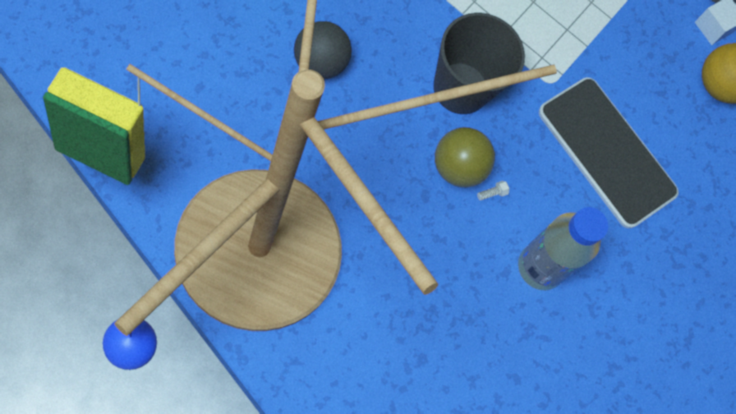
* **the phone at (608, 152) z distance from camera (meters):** 1.111
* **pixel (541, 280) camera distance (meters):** 1.035
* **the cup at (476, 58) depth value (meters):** 1.107
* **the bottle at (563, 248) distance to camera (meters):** 0.970
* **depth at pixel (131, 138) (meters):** 0.843
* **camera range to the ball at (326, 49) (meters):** 1.043
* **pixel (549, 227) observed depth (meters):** 0.989
